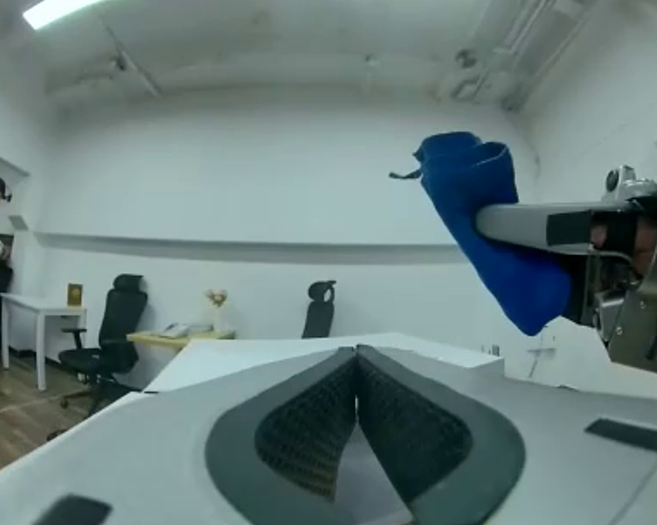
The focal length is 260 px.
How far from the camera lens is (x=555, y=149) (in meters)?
1.774

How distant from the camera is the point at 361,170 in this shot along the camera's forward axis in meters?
2.112

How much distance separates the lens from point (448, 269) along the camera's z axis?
210.3 cm

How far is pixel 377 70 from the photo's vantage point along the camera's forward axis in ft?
6.369

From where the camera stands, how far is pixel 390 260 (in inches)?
83.18

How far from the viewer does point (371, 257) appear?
2.118 meters

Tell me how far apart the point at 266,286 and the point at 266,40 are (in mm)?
2160

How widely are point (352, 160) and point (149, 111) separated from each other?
2.181 meters

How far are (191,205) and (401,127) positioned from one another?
201.7 centimetres

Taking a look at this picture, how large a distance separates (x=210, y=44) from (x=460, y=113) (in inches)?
98.94

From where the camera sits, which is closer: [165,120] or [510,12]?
[510,12]

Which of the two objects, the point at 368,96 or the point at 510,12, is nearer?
the point at 510,12

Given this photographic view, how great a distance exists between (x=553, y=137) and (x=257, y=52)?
9.350ft

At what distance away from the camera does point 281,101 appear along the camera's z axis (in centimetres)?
214.8

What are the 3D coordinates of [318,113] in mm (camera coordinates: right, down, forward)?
(-108, -1356, 2142)

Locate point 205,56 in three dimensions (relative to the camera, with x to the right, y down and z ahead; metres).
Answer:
(-1.179, -1.850, 1.841)

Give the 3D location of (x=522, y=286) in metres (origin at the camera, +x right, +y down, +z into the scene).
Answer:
(0.125, 0.020, 0.147)

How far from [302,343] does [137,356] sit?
2.224 metres

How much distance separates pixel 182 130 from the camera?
213.4cm

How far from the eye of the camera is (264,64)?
6.262ft
